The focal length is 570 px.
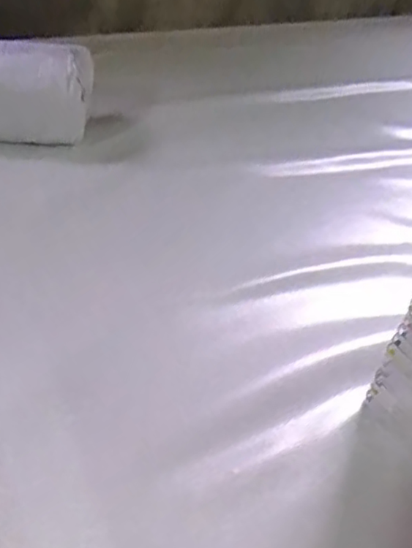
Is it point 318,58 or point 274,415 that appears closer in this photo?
point 274,415

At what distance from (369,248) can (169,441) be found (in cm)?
37.9

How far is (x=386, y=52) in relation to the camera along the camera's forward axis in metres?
1.445

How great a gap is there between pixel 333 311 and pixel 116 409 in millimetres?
261

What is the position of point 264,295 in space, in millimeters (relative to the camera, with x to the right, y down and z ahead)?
(63, 25, 627)

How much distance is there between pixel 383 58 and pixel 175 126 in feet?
2.580

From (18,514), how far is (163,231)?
39.5cm

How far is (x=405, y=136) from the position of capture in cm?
100.8

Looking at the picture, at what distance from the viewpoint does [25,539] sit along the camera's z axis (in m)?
0.383

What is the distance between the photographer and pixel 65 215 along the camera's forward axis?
680 millimetres

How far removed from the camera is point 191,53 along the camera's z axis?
40.70 inches

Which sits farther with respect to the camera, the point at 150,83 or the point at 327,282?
the point at 150,83

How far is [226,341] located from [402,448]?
19.2 centimetres

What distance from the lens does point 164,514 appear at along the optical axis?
41.6 cm

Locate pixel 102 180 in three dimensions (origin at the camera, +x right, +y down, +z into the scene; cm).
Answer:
(-13.7, -12.0, 75.6)

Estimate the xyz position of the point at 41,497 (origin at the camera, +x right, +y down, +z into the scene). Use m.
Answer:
(-0.127, 0.173, 0.410)

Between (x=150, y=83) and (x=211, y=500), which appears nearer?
(x=211, y=500)

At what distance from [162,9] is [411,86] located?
21.71 inches

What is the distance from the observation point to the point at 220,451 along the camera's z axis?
0.472 metres

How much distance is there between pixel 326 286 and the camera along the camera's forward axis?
0.648 metres

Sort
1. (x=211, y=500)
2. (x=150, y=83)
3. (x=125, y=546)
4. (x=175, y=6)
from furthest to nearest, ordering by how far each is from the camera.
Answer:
(x=175, y=6) → (x=150, y=83) → (x=211, y=500) → (x=125, y=546)

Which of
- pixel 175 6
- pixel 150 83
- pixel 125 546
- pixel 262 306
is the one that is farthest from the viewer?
pixel 175 6

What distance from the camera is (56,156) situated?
772 mm
